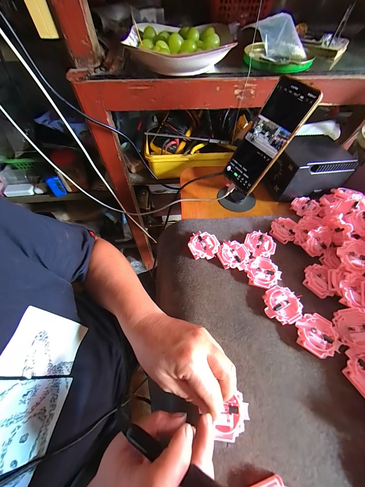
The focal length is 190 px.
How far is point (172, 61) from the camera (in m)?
0.33
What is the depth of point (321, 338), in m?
0.26
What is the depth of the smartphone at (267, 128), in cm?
32.3
